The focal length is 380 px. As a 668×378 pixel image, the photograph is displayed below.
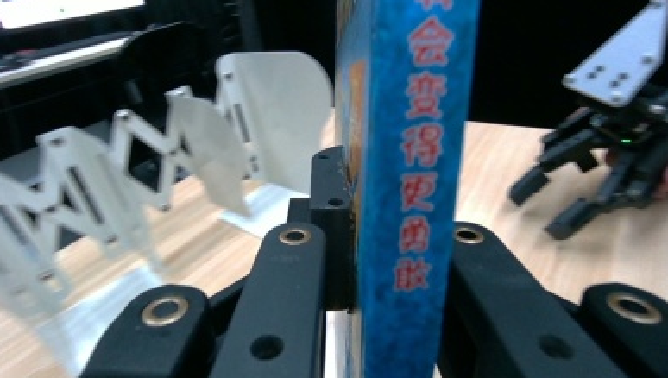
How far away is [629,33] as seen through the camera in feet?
0.926

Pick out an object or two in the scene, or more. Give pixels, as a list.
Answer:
- rack [140, 163]

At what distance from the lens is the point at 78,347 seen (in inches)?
12.31

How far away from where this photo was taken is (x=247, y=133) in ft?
1.521

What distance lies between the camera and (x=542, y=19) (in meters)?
0.812

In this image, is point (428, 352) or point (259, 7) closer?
point (428, 352)

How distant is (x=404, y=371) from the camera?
62 mm

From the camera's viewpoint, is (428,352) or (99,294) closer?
(428,352)

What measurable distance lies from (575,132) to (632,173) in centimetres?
6.4

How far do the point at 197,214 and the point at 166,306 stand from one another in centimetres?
42.8

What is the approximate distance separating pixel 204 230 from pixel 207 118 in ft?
0.485

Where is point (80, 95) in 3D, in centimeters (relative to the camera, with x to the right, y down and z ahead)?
(-126.1, -46.4, 185.1)

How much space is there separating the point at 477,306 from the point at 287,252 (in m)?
0.035

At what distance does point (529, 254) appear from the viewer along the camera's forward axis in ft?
1.073

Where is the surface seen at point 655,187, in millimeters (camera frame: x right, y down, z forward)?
(249, -1, 287)

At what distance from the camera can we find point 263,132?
455 mm

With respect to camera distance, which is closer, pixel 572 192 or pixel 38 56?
pixel 572 192

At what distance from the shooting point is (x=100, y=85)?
1.904 metres
